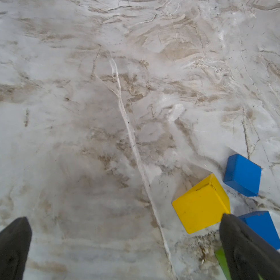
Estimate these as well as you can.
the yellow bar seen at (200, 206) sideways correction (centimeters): 6.7 to the right
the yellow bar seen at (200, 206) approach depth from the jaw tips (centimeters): 6.0
